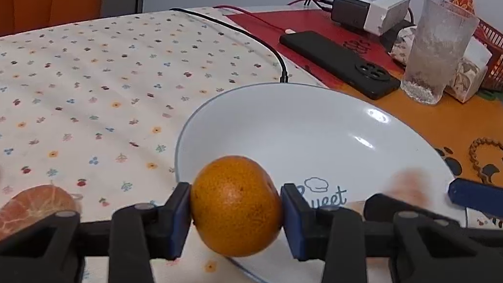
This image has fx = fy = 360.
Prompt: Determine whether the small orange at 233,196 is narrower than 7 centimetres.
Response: Yes

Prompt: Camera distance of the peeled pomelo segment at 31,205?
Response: ~186 millimetres

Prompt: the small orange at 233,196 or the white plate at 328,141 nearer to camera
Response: The small orange

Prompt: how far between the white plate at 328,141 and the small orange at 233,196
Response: ~191 millimetres

